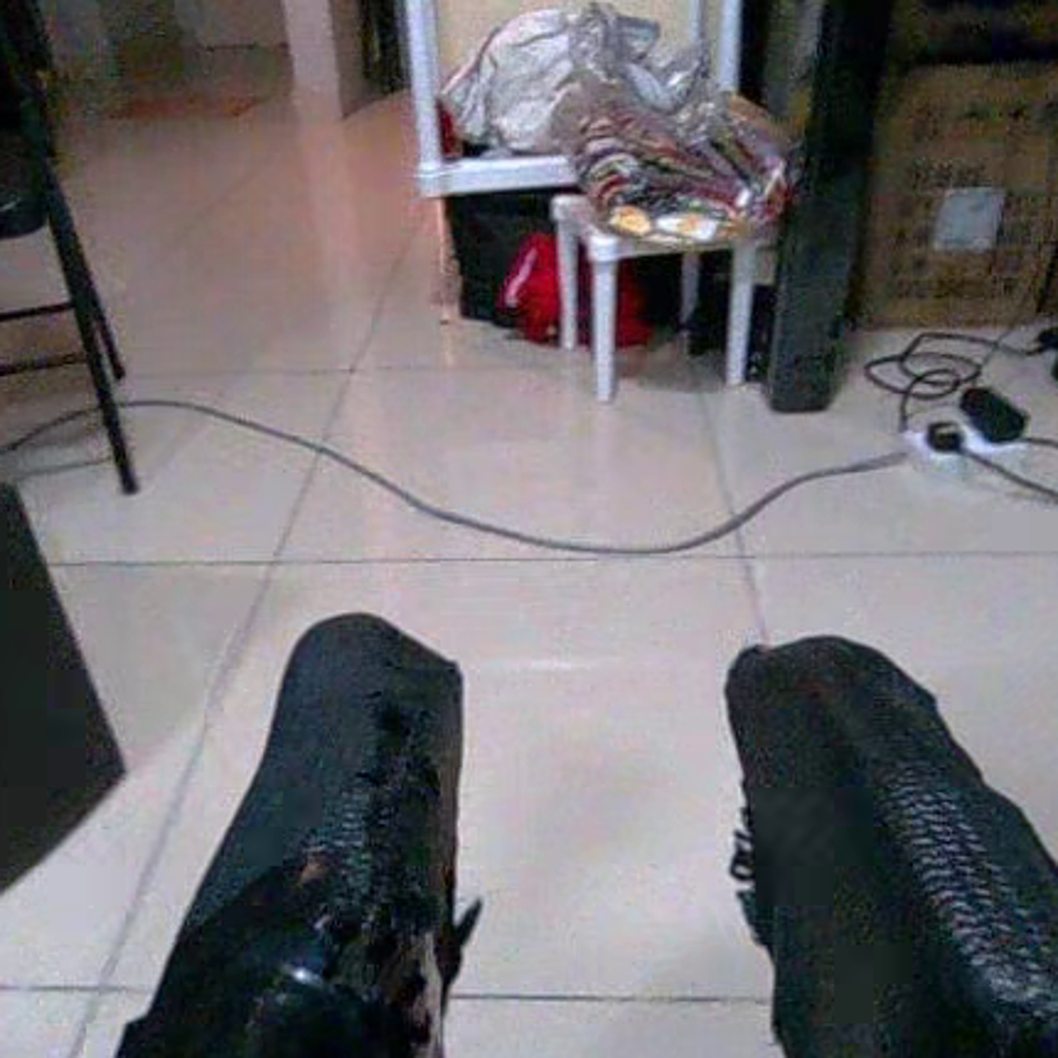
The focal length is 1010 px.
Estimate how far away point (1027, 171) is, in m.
1.506
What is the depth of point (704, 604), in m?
1.096
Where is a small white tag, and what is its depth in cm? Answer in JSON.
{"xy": [970, 210], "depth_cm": 154.0}
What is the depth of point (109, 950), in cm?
81.0
